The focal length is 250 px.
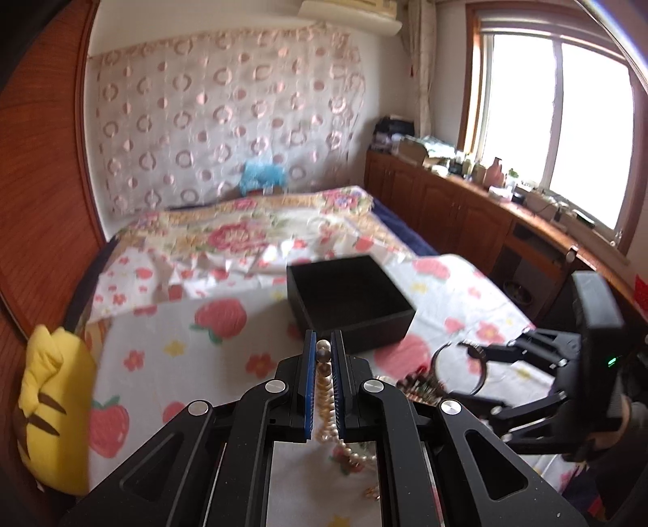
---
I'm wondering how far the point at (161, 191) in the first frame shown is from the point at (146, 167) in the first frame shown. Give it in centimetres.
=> 26
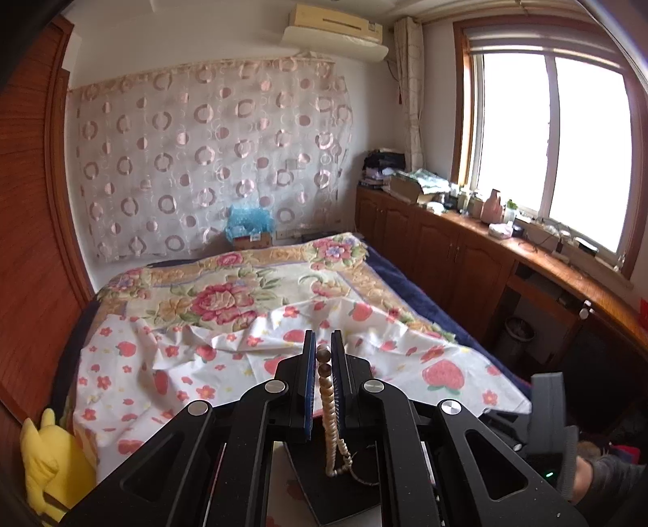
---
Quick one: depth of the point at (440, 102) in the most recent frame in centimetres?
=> 149
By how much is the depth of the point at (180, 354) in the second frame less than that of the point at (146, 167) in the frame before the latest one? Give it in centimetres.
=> 78
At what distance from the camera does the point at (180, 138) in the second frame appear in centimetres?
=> 137
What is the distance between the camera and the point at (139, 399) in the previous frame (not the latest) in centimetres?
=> 20
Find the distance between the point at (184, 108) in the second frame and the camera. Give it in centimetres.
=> 127
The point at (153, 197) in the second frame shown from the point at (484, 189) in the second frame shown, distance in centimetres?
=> 252
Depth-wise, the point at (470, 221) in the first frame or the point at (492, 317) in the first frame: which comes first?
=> point at (492, 317) in the first frame
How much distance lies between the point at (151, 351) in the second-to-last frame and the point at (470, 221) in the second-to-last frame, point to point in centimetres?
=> 159
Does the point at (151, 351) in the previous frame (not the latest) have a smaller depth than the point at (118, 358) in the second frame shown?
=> yep
